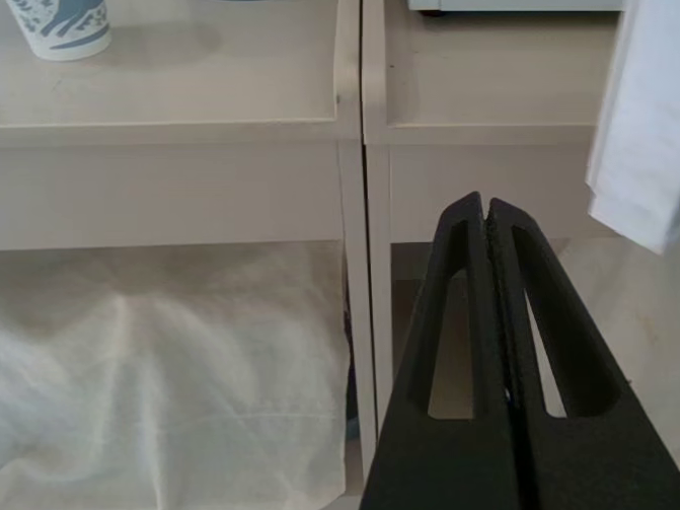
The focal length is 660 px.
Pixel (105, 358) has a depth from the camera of 70.6 cm.
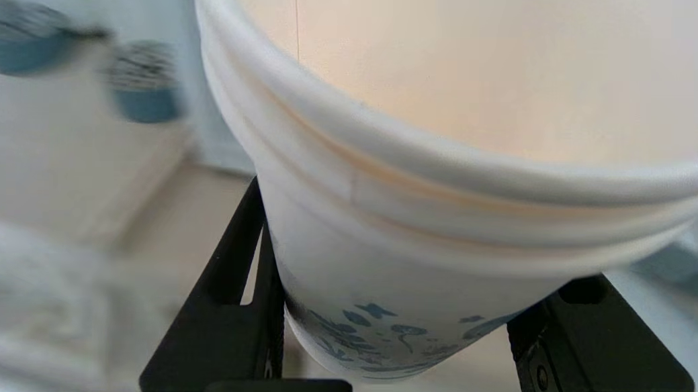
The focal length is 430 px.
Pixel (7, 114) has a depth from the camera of 57.1 cm.
